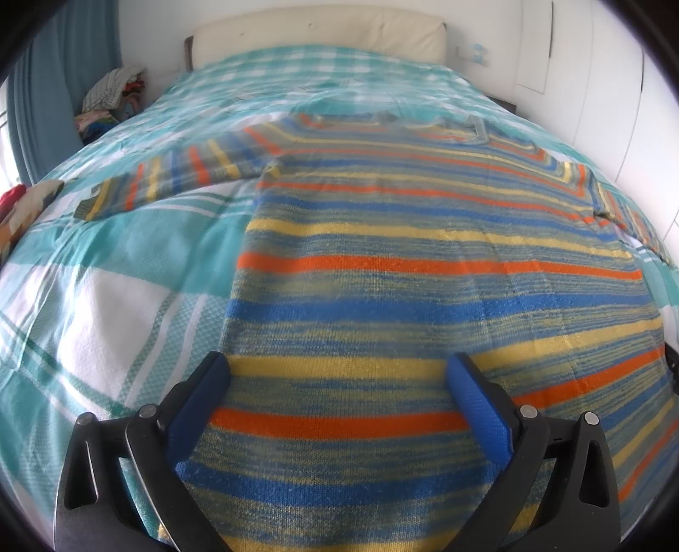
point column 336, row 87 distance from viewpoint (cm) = 68.0
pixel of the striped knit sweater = column 424, row 263
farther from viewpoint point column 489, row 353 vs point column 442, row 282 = point column 442, row 282
